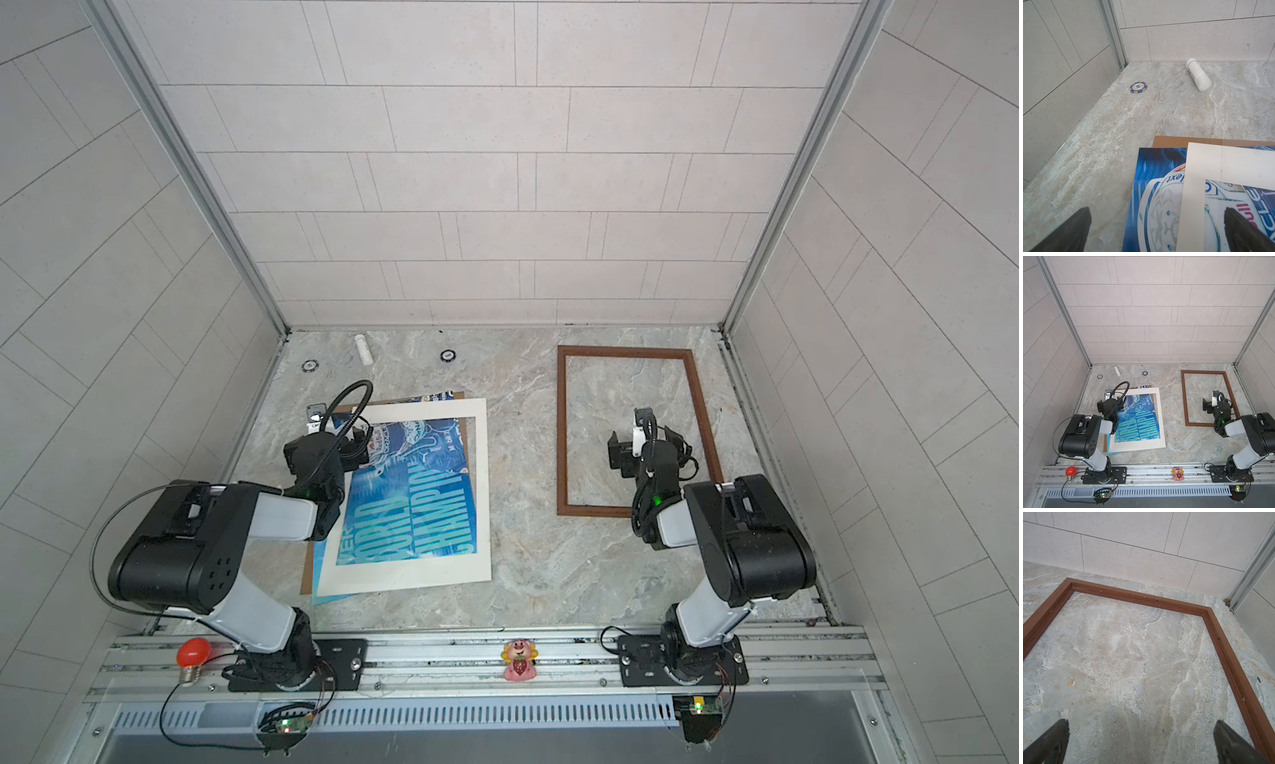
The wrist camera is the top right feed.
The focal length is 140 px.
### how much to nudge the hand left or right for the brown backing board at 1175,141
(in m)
Close to 0.031 m to the right.

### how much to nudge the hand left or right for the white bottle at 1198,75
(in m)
Close to 0.089 m to the right.

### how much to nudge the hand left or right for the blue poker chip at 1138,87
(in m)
Close to 0.039 m to the left.

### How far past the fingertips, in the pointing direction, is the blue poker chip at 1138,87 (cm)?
The blue poker chip at 1138,87 is 29.0 cm ahead.

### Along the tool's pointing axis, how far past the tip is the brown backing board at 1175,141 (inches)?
4.9 in.

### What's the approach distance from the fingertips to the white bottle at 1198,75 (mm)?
The white bottle at 1198,75: 242 mm.

